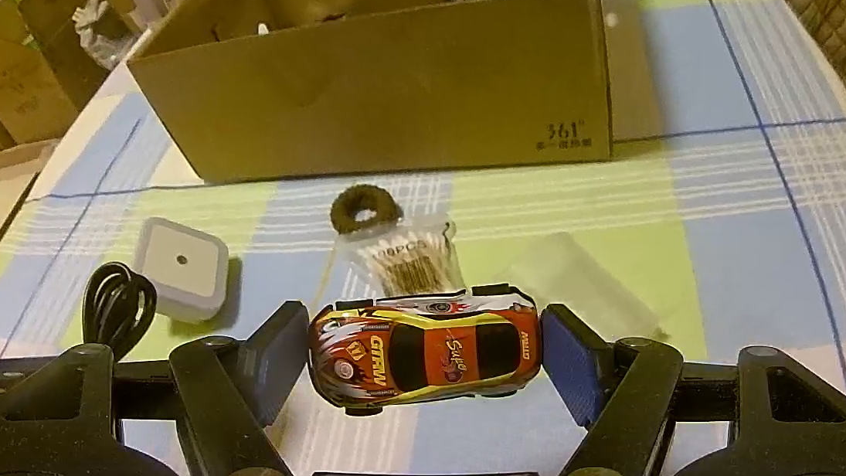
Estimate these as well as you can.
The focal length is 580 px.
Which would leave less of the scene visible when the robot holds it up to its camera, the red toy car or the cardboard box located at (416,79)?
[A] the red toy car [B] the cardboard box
[B] the cardboard box
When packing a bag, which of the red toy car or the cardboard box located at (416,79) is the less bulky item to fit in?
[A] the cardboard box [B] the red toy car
[B] the red toy car
